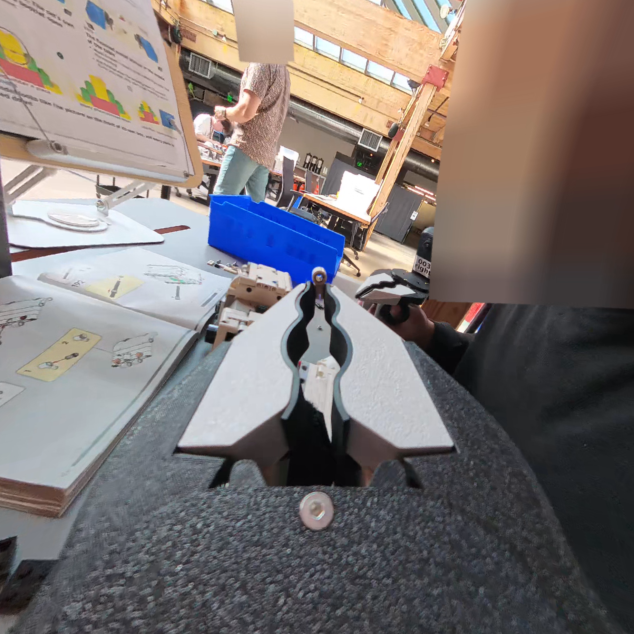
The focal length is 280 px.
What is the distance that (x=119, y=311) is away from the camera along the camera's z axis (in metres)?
0.295

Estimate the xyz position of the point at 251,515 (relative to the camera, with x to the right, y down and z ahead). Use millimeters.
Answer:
(-11, 35, 49)

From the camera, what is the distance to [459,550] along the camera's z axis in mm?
45

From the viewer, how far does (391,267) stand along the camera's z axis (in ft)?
16.160

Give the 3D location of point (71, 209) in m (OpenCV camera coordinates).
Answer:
(-0.422, -0.186, 0.488)

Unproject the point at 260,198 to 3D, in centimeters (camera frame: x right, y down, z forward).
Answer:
(-50.0, -106.1, 250.6)

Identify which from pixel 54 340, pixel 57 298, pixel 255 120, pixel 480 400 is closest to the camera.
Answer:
pixel 54 340

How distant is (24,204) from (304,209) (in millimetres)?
3629

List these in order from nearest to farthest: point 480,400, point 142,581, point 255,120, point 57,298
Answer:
1. point 142,581
2. point 57,298
3. point 480,400
4. point 255,120

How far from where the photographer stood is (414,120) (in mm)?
4245

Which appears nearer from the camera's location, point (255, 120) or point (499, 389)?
point (499, 389)

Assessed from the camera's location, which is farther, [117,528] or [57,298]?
[57,298]

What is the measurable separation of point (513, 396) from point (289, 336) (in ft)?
0.898

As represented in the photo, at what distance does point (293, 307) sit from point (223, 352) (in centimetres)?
3.4

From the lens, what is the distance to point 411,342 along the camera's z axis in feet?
0.314

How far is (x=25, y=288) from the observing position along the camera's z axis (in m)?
0.269

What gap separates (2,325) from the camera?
23.7 centimetres

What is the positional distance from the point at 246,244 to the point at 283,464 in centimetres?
50.0

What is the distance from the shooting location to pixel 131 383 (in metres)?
0.238

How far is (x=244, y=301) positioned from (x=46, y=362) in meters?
0.163

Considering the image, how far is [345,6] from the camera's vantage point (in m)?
4.080

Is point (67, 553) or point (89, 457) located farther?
point (89, 457)

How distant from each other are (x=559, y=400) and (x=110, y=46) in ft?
2.194
